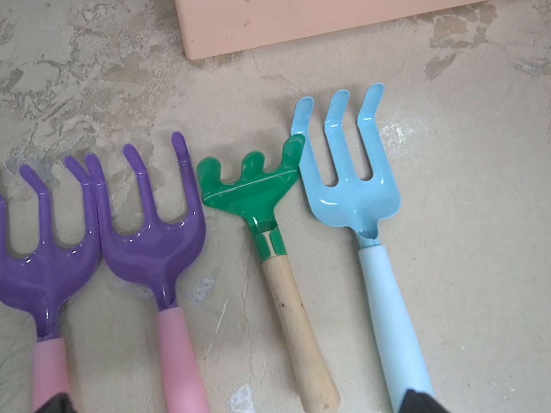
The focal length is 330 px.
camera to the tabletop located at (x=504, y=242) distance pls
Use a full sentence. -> The z-distance from the camera to the tabletop located at (x=504, y=242) is 0.25 m.
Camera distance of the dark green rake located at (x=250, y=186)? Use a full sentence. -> In this image, the depth of the dark green rake located at (x=250, y=186) is roughly 0.24 m.
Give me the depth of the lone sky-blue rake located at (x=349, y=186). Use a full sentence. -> Seen from the camera, the lone sky-blue rake located at (x=349, y=186) lies at a depth of 0.24 m.
